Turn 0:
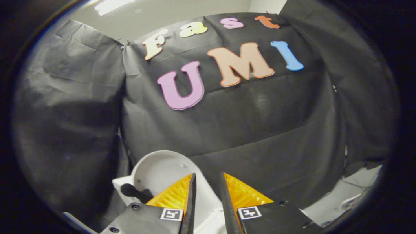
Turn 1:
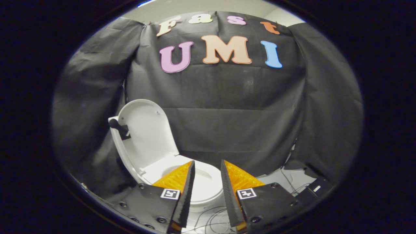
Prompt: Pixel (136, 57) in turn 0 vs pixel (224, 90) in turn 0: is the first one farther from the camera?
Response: yes

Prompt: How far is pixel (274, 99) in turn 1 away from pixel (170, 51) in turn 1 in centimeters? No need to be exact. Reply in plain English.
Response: I'd say 90 cm.

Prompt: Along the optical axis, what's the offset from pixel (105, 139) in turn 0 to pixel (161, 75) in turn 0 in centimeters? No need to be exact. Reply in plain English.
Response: Roughly 22 cm farther from the camera.

